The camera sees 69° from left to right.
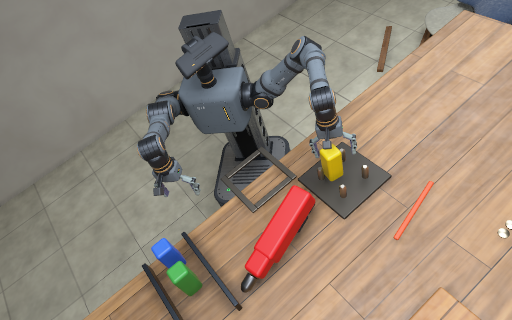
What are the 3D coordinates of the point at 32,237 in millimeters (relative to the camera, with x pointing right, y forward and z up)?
(-1533, 2560, -531)

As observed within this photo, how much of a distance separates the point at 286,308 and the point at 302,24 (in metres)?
2.741

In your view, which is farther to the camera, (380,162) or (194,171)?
(194,171)

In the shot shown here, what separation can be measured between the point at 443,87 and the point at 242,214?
34.28 inches

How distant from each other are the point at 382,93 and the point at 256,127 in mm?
707

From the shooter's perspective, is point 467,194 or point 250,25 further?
point 250,25

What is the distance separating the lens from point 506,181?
3.635 feet

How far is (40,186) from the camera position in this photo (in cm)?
284.2

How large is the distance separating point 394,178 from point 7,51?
2374 millimetres

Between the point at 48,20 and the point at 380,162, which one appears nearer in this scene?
the point at 380,162

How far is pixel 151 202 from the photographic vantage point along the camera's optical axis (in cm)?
248.7

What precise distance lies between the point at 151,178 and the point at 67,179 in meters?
0.719

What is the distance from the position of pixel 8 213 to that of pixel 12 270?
51.5 cm

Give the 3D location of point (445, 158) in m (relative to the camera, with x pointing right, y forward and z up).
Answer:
(0.610, 1.202, 0.005)

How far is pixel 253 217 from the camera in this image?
1.245m

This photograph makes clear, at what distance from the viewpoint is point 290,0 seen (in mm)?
3447

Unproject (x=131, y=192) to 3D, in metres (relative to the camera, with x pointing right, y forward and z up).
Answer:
(-0.861, 2.583, -0.225)

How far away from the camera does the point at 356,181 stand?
1217 mm

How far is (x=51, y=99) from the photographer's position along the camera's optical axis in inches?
103.05

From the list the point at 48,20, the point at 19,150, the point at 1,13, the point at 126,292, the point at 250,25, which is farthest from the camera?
the point at 250,25

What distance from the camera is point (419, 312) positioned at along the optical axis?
94.0 centimetres

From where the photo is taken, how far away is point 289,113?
266.2 cm

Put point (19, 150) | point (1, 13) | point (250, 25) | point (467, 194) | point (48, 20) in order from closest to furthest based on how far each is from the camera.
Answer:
point (467, 194) → point (1, 13) → point (48, 20) → point (19, 150) → point (250, 25)
